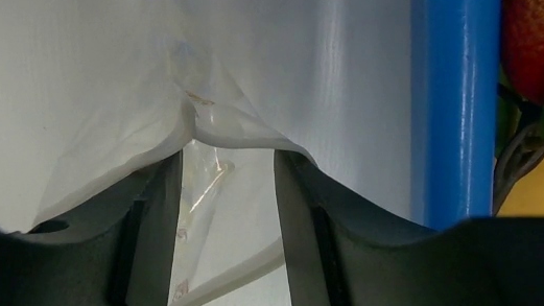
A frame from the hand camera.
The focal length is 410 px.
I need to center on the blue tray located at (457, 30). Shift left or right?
Right
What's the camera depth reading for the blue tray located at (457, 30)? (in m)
0.103 m
